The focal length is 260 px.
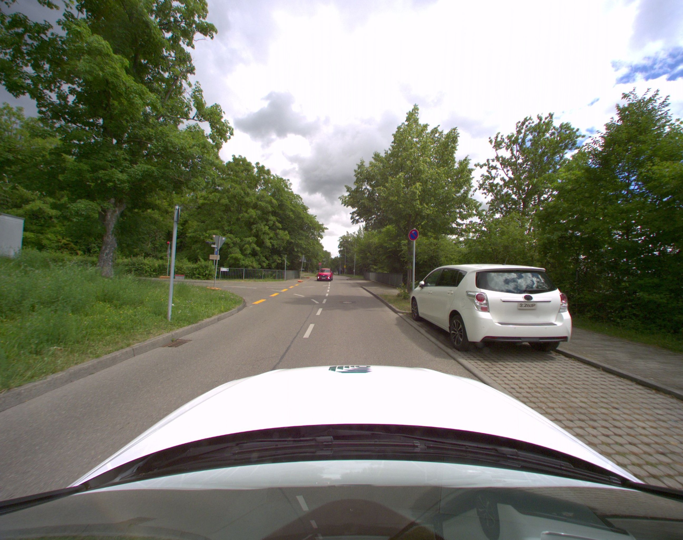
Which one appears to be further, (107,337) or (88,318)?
(88,318)

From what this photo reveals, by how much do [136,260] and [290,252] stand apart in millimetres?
16012

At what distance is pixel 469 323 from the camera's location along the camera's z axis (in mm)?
4401

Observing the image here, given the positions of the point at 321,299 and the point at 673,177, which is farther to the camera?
the point at 321,299

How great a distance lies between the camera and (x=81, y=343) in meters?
4.12

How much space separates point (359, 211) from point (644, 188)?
8318mm

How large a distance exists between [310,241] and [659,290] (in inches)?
1242

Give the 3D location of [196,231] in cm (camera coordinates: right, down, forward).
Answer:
(-1527, -367, 2604)

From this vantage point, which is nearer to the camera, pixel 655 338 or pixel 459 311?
pixel 459 311

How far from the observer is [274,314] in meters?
8.71

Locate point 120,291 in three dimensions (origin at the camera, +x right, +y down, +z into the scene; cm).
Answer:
(-622, 62, 705)

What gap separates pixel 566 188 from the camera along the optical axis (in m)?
7.79

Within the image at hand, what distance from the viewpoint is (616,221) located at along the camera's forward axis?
6.26 meters

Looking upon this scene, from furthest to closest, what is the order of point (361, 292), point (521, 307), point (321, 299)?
point (361, 292)
point (321, 299)
point (521, 307)

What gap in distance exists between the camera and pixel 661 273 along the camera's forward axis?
5.99 m

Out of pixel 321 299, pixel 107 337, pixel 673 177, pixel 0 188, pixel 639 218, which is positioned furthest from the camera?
pixel 321 299

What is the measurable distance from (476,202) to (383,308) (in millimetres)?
5625

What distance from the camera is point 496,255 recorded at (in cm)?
1234

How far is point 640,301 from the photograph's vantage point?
6.05 m

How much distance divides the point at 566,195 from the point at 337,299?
9.80 m

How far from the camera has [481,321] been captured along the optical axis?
4.24 metres

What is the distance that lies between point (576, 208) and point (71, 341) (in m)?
12.2

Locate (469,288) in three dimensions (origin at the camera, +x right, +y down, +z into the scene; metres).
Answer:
(2.16, 0.34, 4.48)
